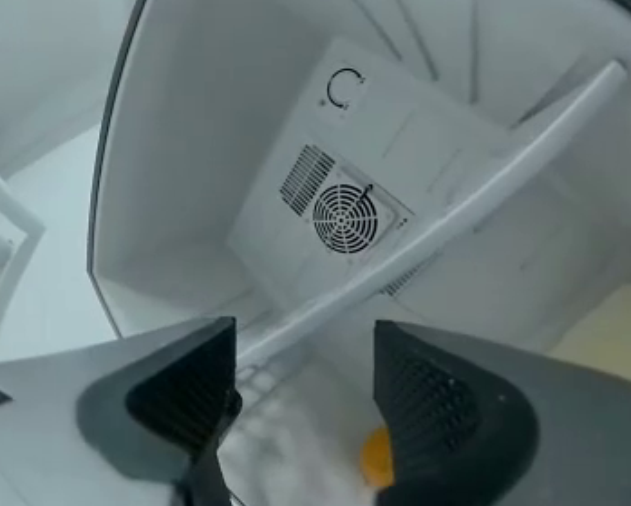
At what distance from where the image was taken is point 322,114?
0.279 meters

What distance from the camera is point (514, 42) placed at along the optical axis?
0.067m

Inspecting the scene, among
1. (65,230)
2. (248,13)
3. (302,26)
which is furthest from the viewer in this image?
(65,230)

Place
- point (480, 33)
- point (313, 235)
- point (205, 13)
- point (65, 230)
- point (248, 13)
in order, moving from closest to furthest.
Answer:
1. point (480, 33)
2. point (205, 13)
3. point (248, 13)
4. point (313, 235)
5. point (65, 230)

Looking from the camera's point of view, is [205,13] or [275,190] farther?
[275,190]

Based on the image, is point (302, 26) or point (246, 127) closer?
point (302, 26)

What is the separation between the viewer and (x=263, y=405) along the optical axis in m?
0.280

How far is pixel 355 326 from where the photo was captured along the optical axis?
330mm

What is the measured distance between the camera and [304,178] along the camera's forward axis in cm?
31.7

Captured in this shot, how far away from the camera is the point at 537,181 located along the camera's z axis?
193 mm

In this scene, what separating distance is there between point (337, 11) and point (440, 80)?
9.8 centimetres

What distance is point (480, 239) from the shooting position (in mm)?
235

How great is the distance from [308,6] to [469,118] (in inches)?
6.86

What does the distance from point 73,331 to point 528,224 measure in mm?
1111

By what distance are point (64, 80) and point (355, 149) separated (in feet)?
7.043

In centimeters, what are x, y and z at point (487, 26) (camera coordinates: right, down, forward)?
(6.5, -7.9, 6.8)

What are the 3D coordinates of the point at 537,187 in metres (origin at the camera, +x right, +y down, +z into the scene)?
(0.193, -0.048, 0.195)

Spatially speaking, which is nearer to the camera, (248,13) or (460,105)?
(248,13)

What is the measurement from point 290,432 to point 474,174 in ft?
1.032

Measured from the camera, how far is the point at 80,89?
49.86 inches

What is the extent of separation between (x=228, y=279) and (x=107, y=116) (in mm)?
254

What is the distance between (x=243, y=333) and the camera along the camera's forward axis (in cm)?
33.1

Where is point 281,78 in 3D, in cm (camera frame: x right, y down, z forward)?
(-3.6, -18.1, 24.5)
